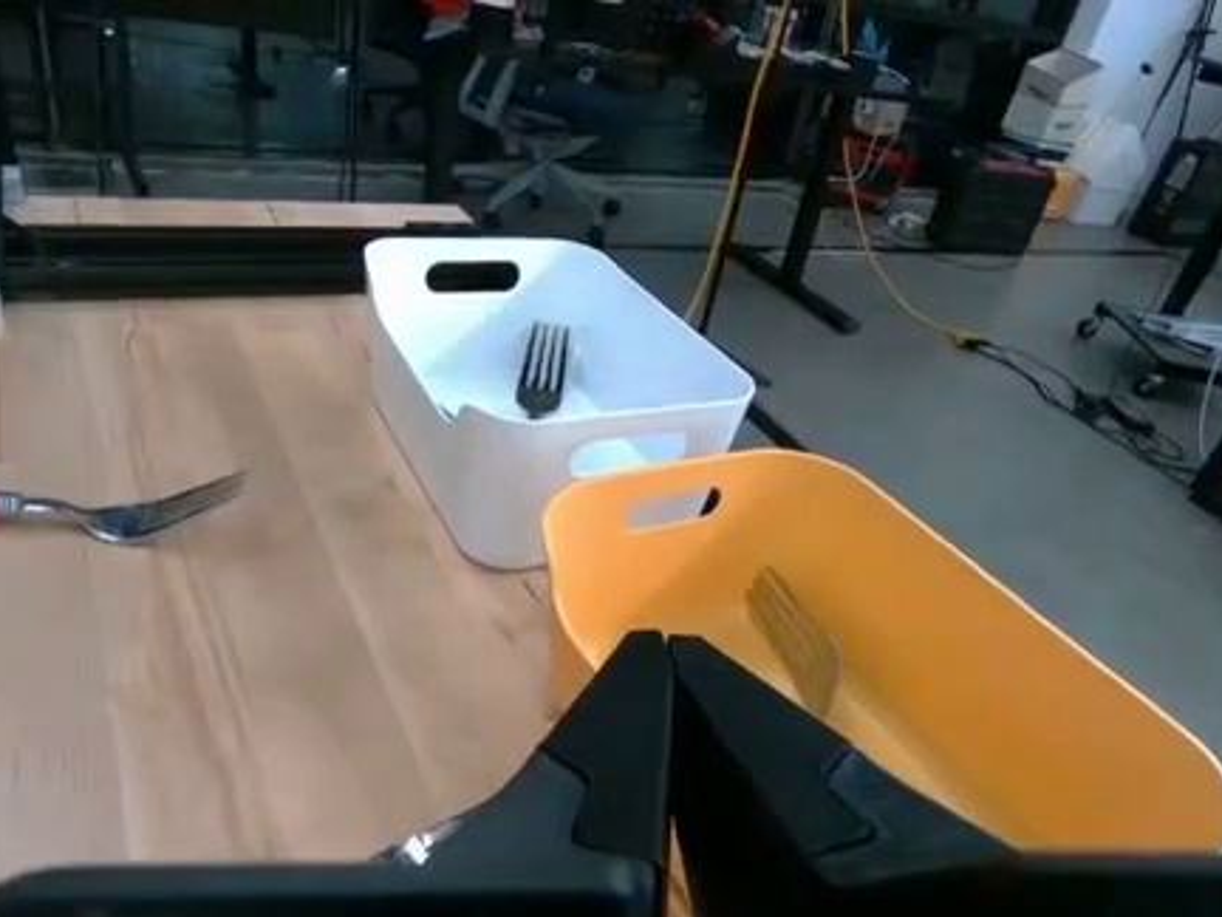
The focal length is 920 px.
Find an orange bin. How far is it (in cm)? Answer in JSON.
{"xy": [883, 652], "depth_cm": 36.0}
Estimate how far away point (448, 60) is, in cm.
251.7
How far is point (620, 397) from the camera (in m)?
0.506
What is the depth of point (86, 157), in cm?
318.4
